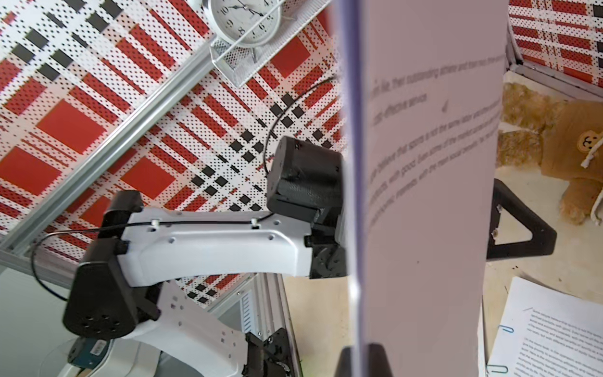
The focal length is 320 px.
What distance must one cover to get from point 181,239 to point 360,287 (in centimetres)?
30.0

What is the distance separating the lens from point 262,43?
524mm

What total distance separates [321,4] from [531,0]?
41.1cm

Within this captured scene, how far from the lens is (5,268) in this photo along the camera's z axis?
0.768m

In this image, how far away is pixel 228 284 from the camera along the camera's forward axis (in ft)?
2.974

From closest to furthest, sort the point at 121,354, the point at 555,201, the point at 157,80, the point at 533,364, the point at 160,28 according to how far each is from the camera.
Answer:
the point at 533,364
the point at 555,201
the point at 160,28
the point at 157,80
the point at 121,354

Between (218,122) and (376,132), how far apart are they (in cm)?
64.6

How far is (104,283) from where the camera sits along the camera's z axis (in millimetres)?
337

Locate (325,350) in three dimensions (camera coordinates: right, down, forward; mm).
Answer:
(50, 282, 603)

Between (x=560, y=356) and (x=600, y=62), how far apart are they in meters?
0.482

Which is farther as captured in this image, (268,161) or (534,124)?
(268,161)

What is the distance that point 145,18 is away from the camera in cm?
57.2

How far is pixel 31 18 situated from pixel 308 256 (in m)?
0.533

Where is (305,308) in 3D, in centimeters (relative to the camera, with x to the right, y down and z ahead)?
(1.6, 23.7, 69.1)

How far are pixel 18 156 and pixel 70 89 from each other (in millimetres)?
149

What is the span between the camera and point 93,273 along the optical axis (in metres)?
0.330

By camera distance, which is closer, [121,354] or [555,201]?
[555,201]

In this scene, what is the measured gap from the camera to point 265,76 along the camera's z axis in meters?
0.649

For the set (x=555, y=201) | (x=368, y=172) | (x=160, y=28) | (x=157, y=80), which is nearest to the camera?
(x=368, y=172)

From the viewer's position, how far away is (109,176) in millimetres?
697

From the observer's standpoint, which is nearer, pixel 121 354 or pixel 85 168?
pixel 85 168

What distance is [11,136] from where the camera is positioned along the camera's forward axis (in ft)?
2.068

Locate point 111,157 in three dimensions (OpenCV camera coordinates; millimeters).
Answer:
(-330, -53, 651)
